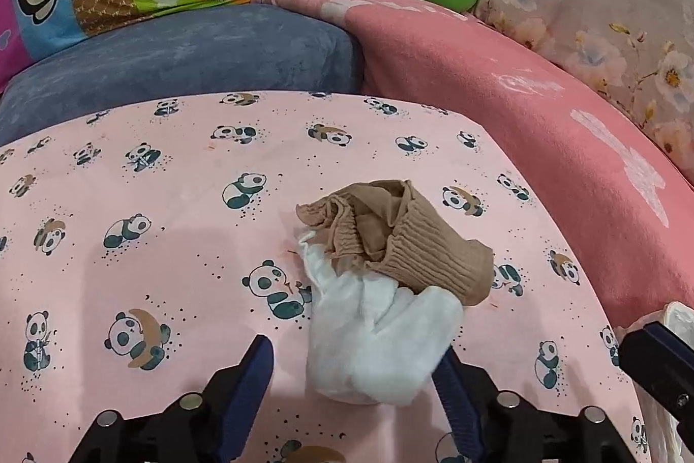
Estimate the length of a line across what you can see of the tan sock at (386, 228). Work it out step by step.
Real size ≈ 9.4 cm
Edge pixels: (310, 203), (493, 264)
Size in pixels = √((493 − 310)² + (264 − 203)²) = 193 px
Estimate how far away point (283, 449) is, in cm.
11.1
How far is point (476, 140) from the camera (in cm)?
29.5
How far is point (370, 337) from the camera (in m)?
0.111
